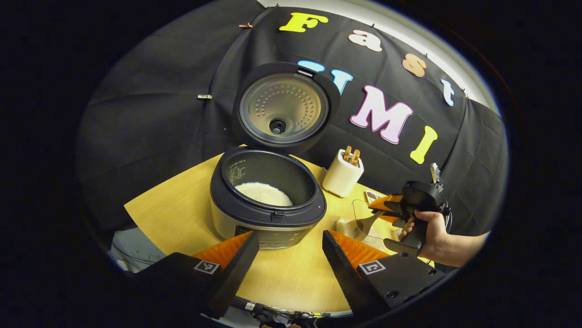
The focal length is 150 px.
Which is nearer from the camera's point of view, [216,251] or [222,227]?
[216,251]

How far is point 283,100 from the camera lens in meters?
0.306

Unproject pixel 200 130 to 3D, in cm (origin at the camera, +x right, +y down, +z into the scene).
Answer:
(-63.3, -29.6, 84.4)

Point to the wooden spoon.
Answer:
[363,223]

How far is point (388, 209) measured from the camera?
286mm

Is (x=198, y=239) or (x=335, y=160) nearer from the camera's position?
(x=198, y=239)

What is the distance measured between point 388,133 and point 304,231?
2.818ft

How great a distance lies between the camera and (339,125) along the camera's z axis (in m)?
0.791

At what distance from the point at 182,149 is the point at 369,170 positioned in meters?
1.234

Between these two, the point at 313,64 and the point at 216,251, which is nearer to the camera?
the point at 216,251

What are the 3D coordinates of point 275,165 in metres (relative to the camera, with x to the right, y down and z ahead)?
(-0.043, -0.006, 0.400)

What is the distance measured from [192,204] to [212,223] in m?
0.090

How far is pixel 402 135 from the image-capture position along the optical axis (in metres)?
0.720

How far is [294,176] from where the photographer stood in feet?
1.276

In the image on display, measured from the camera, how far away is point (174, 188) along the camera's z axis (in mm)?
328

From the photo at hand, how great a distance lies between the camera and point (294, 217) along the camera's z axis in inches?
8.72

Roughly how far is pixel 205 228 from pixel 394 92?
1164mm

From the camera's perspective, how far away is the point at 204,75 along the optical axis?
0.606 meters
